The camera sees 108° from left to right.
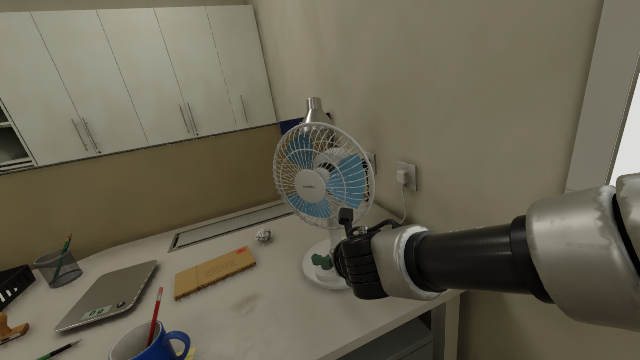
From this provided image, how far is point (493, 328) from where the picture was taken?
60.0 cm

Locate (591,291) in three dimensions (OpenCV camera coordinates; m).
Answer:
(0.138, 0.057, 0.119)

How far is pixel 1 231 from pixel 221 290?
93.7 centimetres

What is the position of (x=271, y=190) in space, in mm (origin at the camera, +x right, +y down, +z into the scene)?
(-246, 53, 1190)

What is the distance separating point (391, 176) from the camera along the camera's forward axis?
847 mm

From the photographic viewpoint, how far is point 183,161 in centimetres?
101.5

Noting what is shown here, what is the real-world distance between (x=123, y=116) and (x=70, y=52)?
1.787ft

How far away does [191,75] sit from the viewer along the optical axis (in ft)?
7.075

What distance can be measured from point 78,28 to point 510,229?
112.89 inches

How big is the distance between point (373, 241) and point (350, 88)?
81.7cm

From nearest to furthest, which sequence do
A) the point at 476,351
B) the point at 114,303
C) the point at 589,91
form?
the point at 589,91, the point at 114,303, the point at 476,351

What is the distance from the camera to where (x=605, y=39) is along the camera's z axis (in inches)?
11.78

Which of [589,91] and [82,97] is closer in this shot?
[589,91]

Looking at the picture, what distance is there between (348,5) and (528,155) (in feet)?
2.456

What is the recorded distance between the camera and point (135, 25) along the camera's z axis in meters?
1.933

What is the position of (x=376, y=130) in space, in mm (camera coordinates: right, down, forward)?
(207, -181, 861)

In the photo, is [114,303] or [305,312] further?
[114,303]

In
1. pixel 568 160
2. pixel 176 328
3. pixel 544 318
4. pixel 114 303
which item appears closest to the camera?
pixel 568 160

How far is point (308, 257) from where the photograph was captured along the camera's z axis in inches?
26.76

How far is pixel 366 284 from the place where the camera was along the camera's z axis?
0.281m

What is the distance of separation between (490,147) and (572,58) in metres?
0.183

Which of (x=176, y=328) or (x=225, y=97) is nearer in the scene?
(x=176, y=328)

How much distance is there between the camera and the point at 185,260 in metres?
0.796
